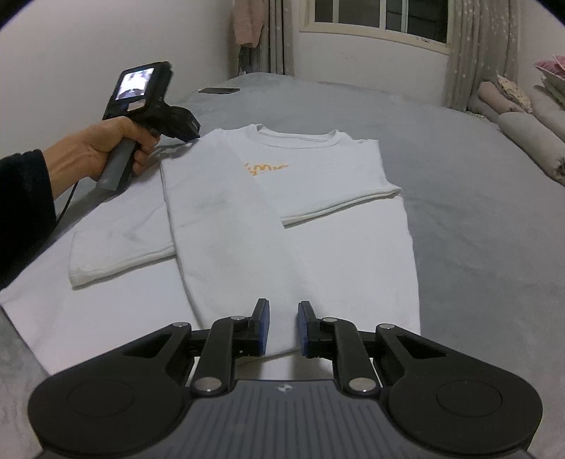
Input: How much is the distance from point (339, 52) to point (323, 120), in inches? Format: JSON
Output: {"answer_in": 81.2}
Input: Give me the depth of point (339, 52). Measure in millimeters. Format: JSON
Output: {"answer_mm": 1923}
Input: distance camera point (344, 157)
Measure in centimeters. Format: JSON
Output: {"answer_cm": 36.1}
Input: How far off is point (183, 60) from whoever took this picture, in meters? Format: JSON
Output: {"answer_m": 1.528}
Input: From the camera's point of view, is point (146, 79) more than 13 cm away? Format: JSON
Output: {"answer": true}
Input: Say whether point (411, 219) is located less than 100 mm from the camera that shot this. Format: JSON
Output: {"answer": false}
